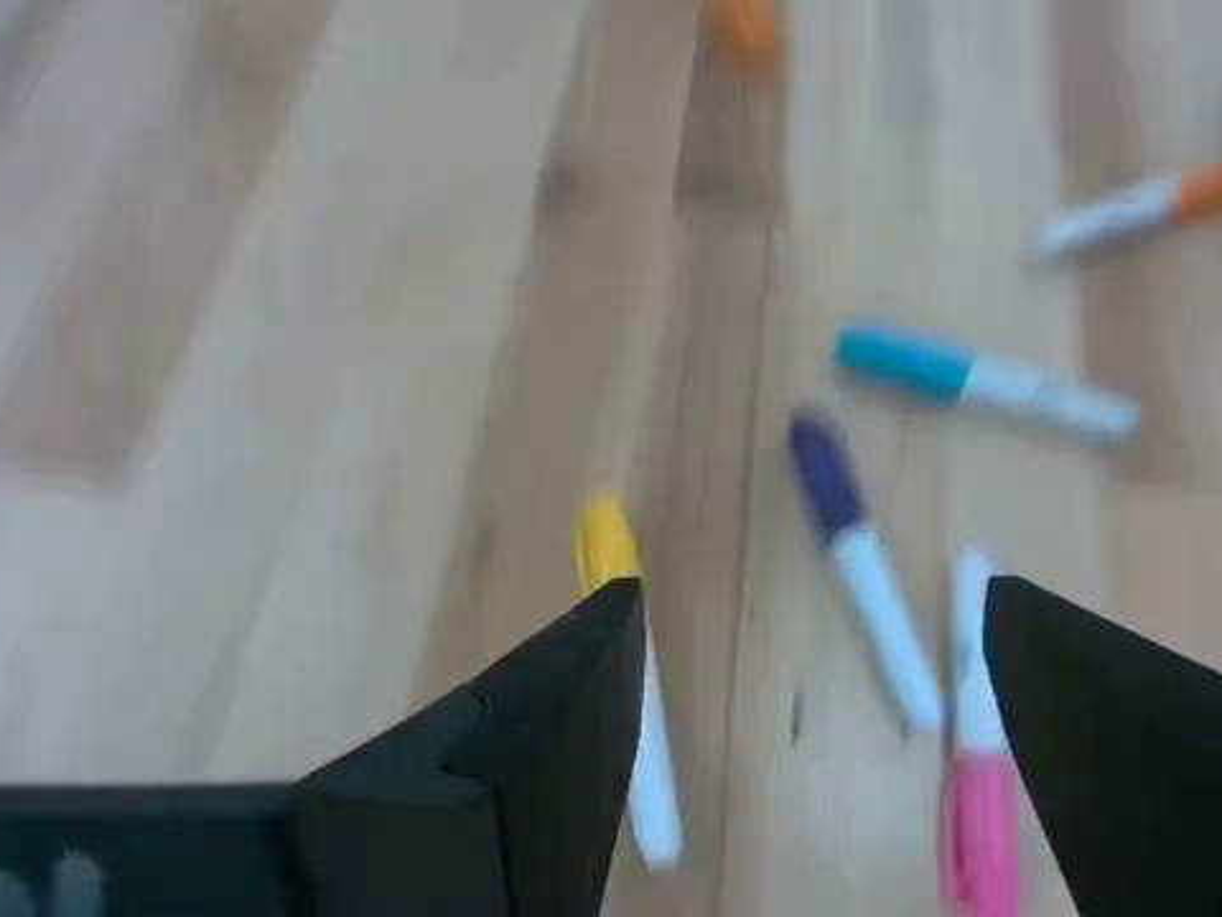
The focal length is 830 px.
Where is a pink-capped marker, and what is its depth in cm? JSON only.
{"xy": [978, 793], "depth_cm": 18.9}
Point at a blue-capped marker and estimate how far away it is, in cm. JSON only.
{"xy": [922, 365], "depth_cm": 23.3}
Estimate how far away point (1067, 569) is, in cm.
22.2
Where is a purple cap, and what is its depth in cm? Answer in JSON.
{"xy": [815, 441], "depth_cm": 22.8}
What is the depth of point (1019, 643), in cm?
9.4
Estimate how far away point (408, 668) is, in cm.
20.1
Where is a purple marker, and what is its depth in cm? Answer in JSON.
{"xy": [849, 533], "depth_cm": 21.5}
